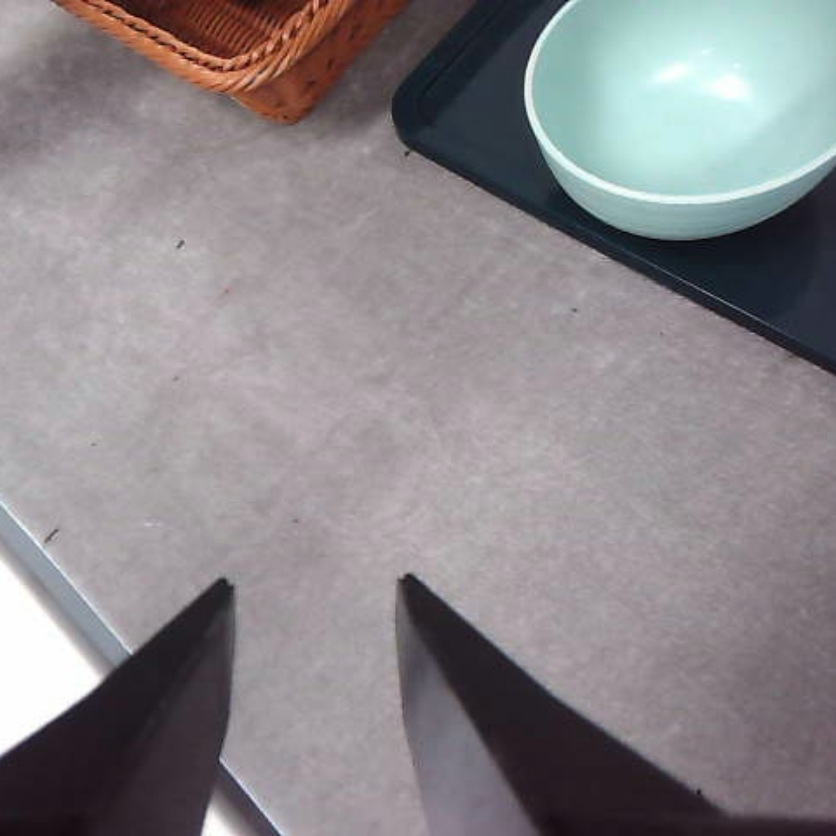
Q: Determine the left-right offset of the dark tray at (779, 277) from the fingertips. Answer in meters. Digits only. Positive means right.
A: 0.178
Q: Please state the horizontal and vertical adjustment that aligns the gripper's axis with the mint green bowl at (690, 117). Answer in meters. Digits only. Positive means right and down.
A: (0.162, -0.069)
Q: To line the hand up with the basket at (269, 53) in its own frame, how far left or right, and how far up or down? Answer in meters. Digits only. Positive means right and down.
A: (-0.019, -0.095)
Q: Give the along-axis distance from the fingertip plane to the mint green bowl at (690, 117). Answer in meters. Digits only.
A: 0.257
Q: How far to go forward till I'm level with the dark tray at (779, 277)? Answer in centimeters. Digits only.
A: 19.6
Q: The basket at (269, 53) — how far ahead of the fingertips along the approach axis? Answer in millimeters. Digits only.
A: 273
